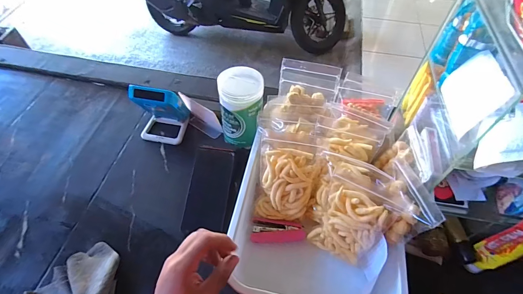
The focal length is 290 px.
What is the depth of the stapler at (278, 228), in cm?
55.8
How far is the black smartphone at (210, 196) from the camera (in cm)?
59.0
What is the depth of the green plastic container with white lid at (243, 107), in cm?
63.2
